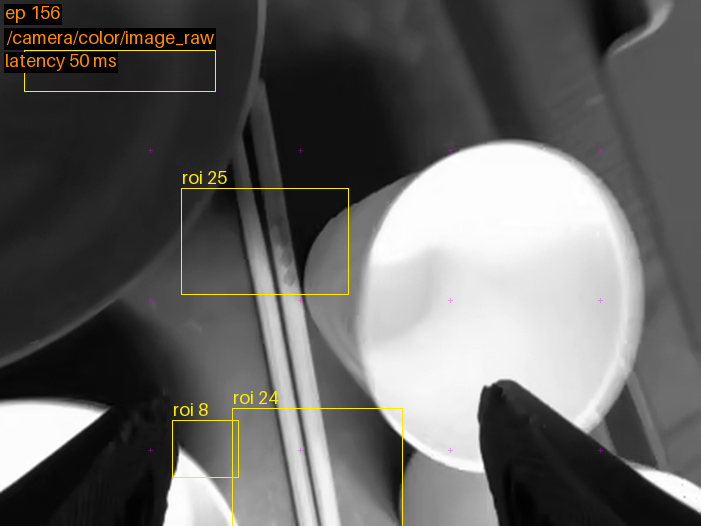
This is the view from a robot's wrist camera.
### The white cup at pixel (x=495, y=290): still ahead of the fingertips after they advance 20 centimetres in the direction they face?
Nope.

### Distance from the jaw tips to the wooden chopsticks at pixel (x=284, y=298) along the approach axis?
9.4 centimetres.

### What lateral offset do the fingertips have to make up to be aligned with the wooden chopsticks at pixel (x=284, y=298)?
Left by 1.3 centimetres.

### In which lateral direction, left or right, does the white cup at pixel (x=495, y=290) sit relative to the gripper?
Right.

